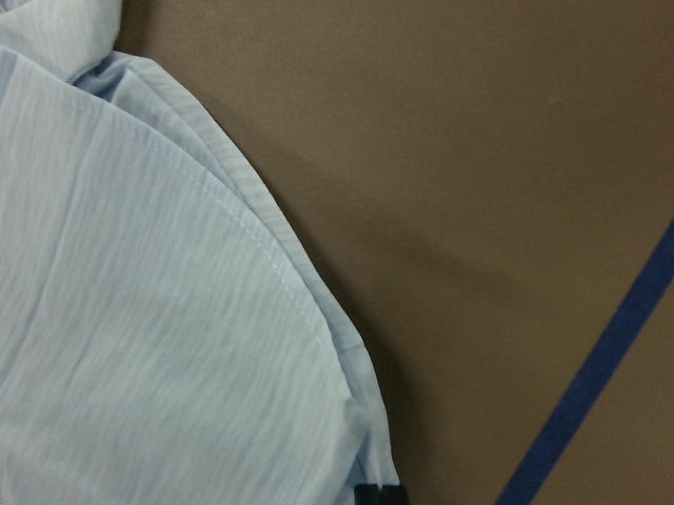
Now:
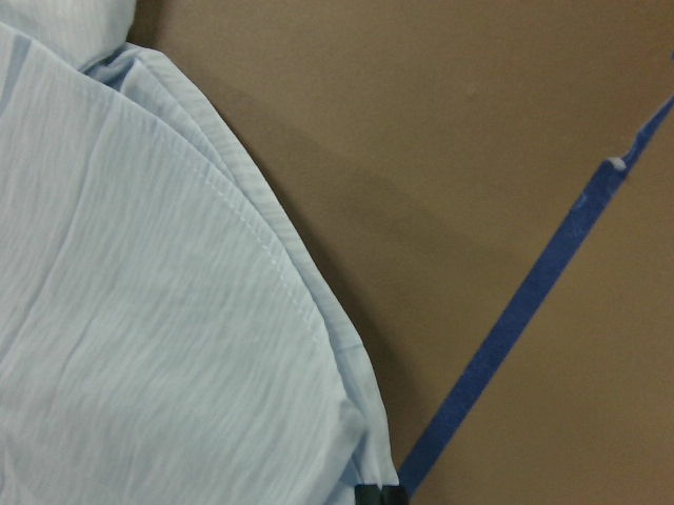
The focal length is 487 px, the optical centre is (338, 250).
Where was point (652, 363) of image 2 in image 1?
out of view
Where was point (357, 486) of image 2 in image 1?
moved
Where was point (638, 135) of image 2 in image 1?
out of view
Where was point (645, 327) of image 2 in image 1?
out of view
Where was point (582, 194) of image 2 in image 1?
out of view
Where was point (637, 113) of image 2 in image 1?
out of view
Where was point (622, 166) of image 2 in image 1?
out of view
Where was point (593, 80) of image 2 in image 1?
out of view
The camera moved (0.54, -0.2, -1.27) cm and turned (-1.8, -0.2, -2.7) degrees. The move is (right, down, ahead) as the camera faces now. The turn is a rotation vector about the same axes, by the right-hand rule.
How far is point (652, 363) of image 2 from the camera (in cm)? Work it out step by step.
In image 1: out of view, so can't triangulate
Depth by eye ≈ 17.6 cm
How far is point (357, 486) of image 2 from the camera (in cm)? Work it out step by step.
In image 1: it moved, so can't triangulate
Depth by eye ≈ 15.9 cm
